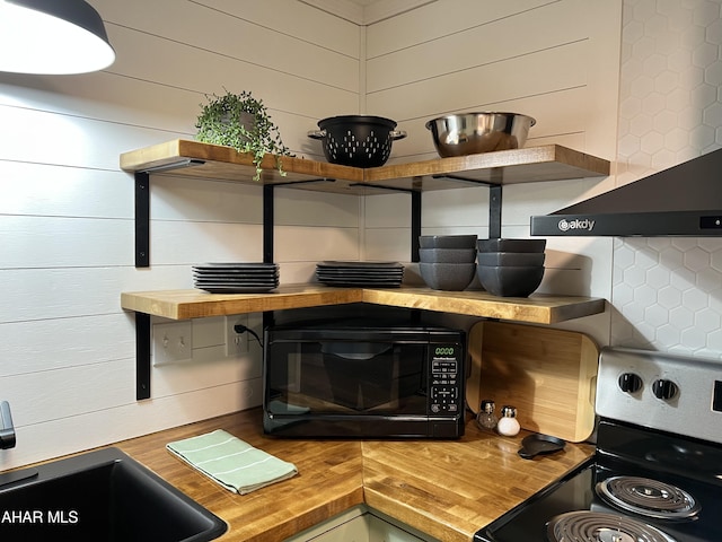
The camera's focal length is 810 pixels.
deeper of pixel (352, 217) and the green striped dish towel = pixel (352, 217)
estimated 3D distance, the black colander @ (357, 139) to the stainless steel mixing bowl @ (478, 132) = 0.3 m
dist the green striped dish towel @ (231, 461) to the gray ceramic bowl @ (510, 279) = 0.8 m
